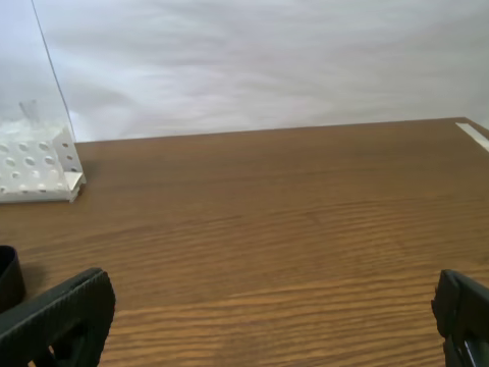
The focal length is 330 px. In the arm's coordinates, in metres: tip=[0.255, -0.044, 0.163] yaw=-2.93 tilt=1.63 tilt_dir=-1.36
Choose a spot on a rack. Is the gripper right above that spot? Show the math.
Rack: at (9, 162)
Going straight down, the gripper lands: below the picture
Error right in the picture ≈ -0.338 m
Error up in the picture ≈ 0.267 m
Picture right, in the arm's axes = (cos(yaw), sin(yaw)) = (cos(-2.93), sin(-2.93)) = (-0.978, -0.210)
Picture up, in the arm's axes = (-sin(yaw), cos(yaw)) = (0.210, -0.978)
Move = error right × picture right + error up × picture up = -0.338 × (-0.978, -0.210) + 0.267 × (0.210, -0.978) = (0.387, -0.190) m
Goal = tip + move = (0.255, -0.044) + (0.387, -0.190) = (0.642, -0.234) m
Length of the move = √(0.387² + (-0.190)²) = 0.431 m
Lined up (within 0.02 m)? 0.431 ≥ 0.02, so no
